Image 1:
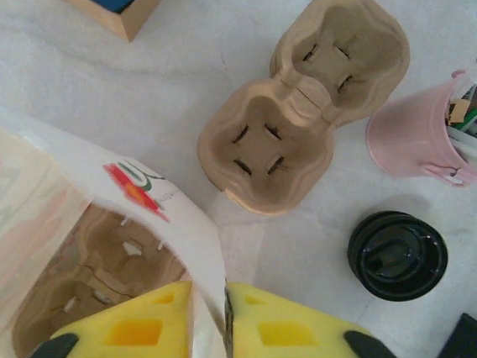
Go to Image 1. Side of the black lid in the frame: right.
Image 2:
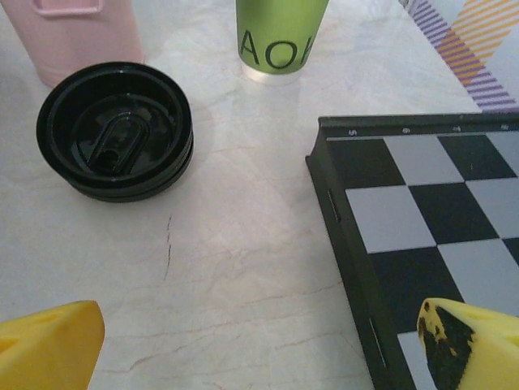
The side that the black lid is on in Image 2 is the left.
